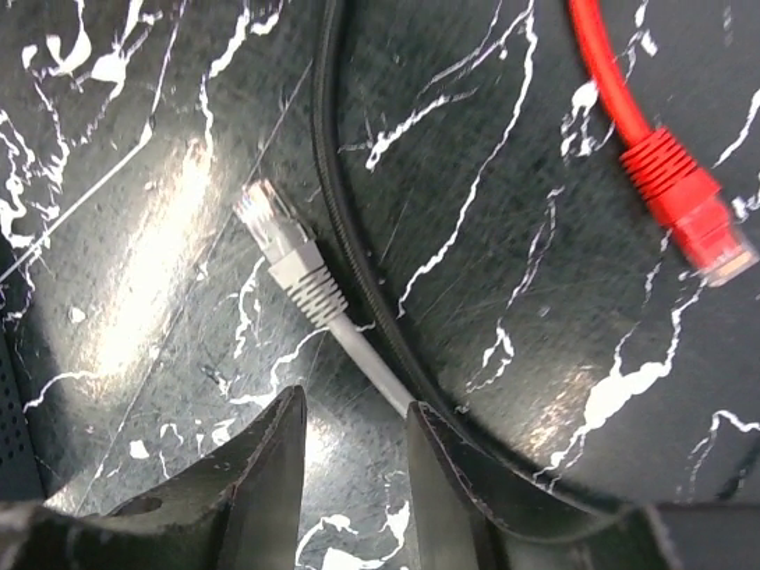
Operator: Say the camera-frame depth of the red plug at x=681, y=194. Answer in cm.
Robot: 13.9 cm
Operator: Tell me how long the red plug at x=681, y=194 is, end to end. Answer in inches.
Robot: 1.8 in
